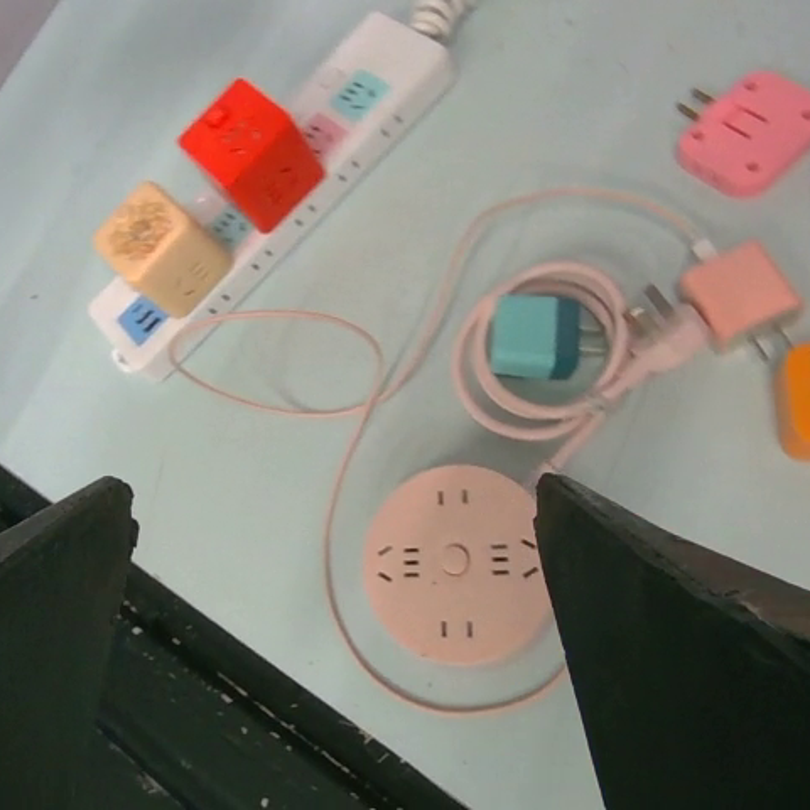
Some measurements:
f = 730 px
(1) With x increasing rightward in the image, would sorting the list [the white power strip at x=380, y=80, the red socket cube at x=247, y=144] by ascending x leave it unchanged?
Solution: No.
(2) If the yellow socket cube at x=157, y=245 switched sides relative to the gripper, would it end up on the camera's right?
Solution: Yes.
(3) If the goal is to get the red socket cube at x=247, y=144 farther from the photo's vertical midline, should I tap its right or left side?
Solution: Right.
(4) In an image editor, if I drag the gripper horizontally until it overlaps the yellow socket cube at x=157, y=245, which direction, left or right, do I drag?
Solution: Left.
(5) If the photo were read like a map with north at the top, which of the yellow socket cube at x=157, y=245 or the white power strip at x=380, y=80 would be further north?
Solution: The white power strip.
